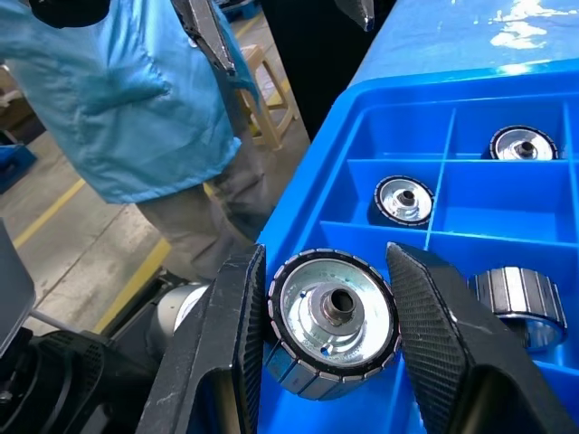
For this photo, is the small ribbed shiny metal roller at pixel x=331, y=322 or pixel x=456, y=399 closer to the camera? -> That's pixel x=456, y=399.
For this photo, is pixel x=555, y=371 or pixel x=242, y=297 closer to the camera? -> That's pixel x=242, y=297.
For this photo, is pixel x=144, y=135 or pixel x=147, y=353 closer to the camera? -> That's pixel x=147, y=353.
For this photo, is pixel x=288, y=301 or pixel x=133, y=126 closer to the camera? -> That's pixel x=288, y=301.
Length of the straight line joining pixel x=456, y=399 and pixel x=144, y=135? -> About 26 in apart.
